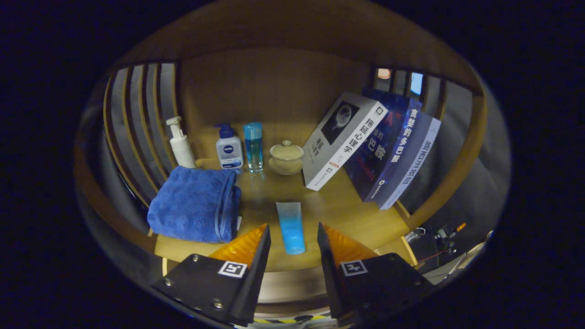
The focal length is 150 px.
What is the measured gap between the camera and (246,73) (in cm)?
26.9

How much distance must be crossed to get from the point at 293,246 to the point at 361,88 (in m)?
0.469

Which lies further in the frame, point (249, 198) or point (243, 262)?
point (249, 198)

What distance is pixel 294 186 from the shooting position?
348 mm

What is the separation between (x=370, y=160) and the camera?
0.953 ft

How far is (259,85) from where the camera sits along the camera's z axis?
0.299 m

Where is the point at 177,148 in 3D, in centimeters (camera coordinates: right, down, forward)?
(-26.8, -5.7, 25.5)

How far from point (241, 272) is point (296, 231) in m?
0.172

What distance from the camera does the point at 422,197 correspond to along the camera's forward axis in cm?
23.4

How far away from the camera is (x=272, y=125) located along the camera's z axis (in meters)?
0.383

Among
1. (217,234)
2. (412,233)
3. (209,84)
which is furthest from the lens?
(209,84)

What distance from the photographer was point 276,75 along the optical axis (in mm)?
289

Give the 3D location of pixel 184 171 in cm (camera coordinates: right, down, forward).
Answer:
(-24.5, 0.2, 26.4)

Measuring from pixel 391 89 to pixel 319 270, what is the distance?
0.471m

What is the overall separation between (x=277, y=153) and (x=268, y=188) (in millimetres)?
96

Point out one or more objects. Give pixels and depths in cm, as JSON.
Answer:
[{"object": "white pump bottle", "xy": [181, 144], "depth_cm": 25.6}, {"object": "blue tube", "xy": [290, 227], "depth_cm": 22.7}, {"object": "blue cap", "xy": [226, 131], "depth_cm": 30.5}, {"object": "saucer", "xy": [282, 172], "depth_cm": 36.8}, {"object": "wooden countertop", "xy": [338, 210], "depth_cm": 29.4}, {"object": "folded blue towel", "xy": [196, 203], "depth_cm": 20.5}]

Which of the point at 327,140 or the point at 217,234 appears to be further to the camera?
the point at 327,140

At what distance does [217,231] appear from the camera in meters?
0.184
